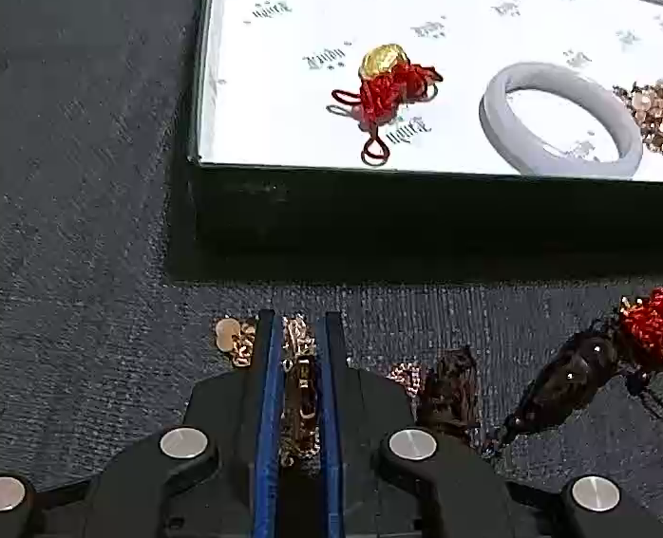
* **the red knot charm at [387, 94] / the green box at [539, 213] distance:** 0.073 m.
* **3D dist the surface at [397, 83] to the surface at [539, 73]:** 0.071 m.
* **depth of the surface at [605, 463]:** 0.140 m.
